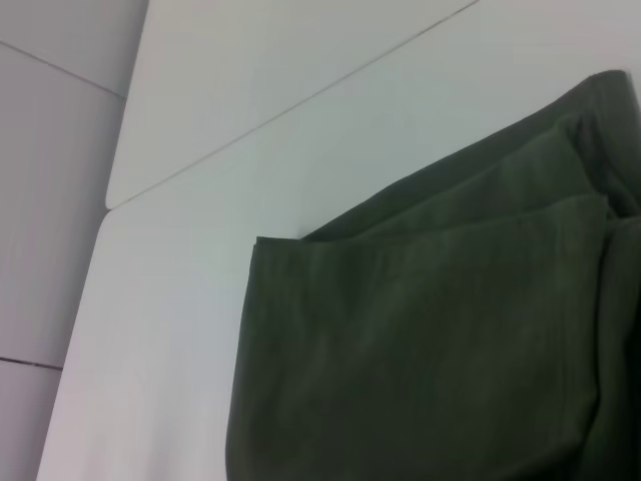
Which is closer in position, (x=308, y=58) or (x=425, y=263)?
(x=425, y=263)

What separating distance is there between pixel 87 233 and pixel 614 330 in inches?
29.93

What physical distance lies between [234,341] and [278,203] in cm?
11.3

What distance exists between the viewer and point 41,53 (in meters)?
0.841

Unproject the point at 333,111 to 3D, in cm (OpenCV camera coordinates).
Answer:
(0.5, -9.8, 45.4)

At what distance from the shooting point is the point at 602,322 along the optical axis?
0.240 m

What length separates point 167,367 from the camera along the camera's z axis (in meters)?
0.548

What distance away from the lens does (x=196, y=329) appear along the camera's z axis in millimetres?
527

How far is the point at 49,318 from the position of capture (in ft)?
2.641

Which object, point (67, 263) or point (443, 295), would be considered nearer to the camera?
point (443, 295)

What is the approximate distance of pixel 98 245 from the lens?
0.798m

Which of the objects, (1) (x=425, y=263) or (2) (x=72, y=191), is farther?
(2) (x=72, y=191)

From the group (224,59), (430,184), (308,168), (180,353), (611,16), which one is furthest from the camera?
(224,59)

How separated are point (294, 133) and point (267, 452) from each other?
0.243 meters

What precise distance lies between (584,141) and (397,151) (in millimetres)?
131

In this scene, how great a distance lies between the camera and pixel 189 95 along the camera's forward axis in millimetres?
699

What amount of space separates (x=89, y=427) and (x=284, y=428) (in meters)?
0.353

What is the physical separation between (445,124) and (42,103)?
672 mm

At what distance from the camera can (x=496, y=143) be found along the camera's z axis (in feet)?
1.042

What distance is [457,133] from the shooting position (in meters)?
0.346

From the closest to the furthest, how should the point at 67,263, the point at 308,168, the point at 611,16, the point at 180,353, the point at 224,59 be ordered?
the point at 611,16, the point at 308,168, the point at 180,353, the point at 224,59, the point at 67,263

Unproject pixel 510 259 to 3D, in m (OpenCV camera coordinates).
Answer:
(0.087, 0.008, 0.290)

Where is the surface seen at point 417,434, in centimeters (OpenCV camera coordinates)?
(4.5, 9.5, 30.0)
